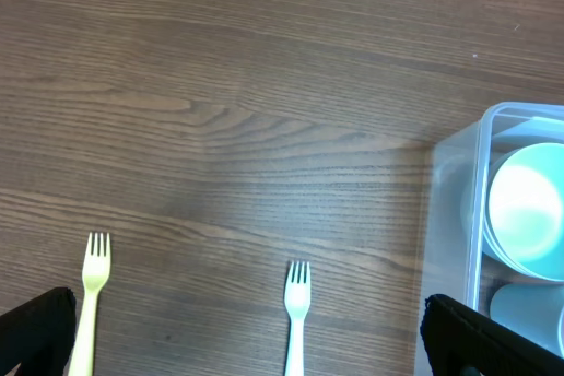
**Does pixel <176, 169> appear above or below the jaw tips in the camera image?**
Above.

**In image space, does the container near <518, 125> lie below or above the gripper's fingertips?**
Above.

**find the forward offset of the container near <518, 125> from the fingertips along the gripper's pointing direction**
About 9in.

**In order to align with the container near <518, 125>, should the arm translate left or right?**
Right.

